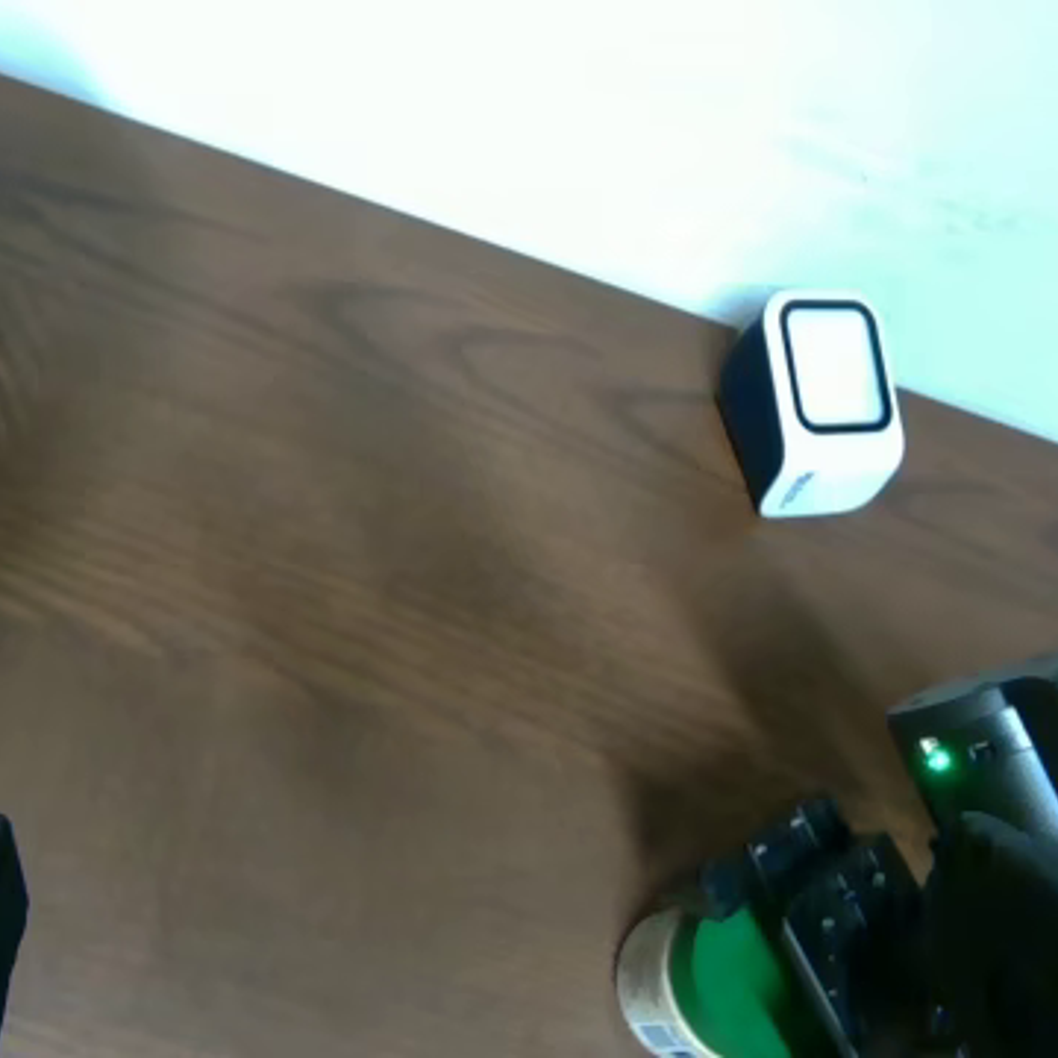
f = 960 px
Is the white barcode scanner narrow enough to fit between fingers with a 7.2 centimetres opening?
Nope.
Right or left? Which way must the white barcode scanner be moved for it to appear horizontally centred in the photo?
Left.
